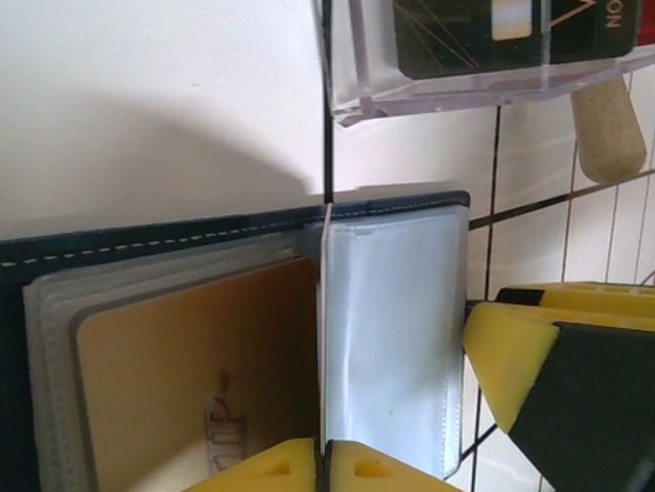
Q1. Tell me the distance from the viewpoint to the point at (x=392, y=37).
A: 14.0 centimeters
B: 29.2 centimeters
A1. A

Q2. Estimate the true distance between the point at (x=365, y=7) and the point at (x=581, y=299).
A: 6.6 centimeters
B: 11.9 centimeters
C: 3.7 centimeters
A2. B

Q3. What's nearer the camera in this picture, the point at (x=147, y=109) or the point at (x=555, y=447)?
A: the point at (x=147, y=109)
B: the point at (x=555, y=447)
A3. A

